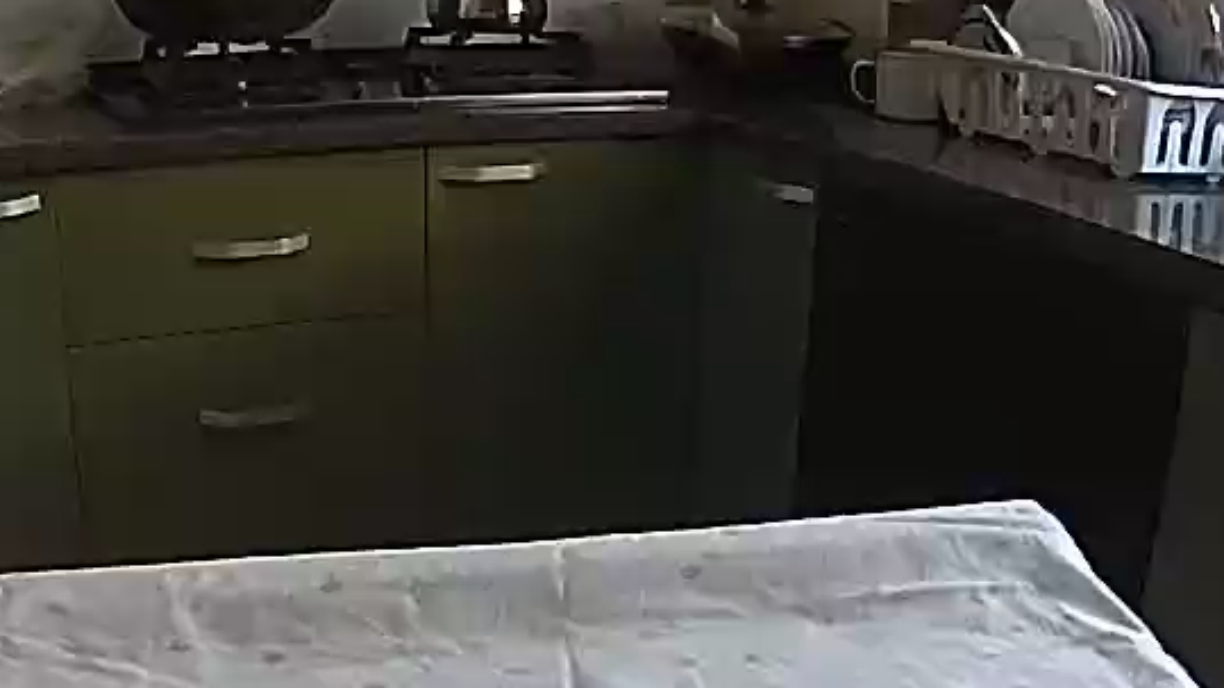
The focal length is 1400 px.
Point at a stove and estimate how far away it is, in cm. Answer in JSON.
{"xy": [539, 73], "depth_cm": 193.2}
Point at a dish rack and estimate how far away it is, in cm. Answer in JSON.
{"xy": [1118, 126], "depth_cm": 141.9}
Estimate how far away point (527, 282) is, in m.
1.833
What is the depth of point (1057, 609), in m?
0.638
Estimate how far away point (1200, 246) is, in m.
1.105
